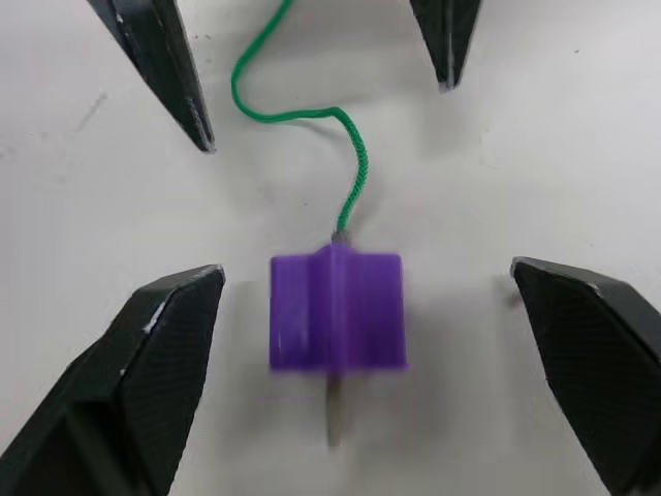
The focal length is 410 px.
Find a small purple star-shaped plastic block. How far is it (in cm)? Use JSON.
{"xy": [336, 297], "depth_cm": 8.7}
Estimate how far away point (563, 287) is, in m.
0.08
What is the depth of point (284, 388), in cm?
10.0
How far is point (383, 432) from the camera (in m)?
0.10
